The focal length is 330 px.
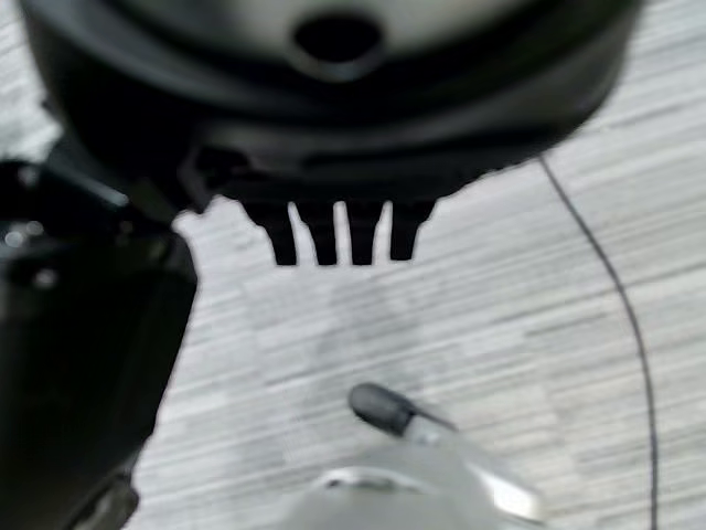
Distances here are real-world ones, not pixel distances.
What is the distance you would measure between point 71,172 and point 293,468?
655mm

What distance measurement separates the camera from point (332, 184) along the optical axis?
7.2 centimetres

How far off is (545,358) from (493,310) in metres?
0.11

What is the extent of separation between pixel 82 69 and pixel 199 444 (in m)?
0.74

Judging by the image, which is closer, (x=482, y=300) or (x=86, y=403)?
(x=86, y=403)

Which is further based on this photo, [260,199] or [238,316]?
[238,316]

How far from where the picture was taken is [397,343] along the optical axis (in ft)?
2.00

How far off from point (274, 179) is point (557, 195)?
0.67 m

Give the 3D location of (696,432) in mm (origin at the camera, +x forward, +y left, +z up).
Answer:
(530, -559, -253)

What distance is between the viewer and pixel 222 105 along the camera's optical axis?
0.05 m

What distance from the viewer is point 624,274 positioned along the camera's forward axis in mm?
570

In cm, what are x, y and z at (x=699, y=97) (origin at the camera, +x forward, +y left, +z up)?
(58.8, -63.0, 32.3)

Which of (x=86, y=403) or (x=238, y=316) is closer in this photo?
(x=86, y=403)

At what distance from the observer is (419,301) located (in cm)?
61.4

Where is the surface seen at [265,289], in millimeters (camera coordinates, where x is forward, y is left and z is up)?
(658, 172, -27)

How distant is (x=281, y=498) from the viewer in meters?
0.59

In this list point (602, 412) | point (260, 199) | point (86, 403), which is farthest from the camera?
point (602, 412)

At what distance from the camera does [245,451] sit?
0.62 metres

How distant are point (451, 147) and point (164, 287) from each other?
2.34 inches

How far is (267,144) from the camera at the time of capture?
55 millimetres

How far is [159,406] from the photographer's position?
0.242 ft

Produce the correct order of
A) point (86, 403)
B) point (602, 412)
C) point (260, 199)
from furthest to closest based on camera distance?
point (602, 412), point (260, 199), point (86, 403)

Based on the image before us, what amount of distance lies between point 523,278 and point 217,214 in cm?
61.7
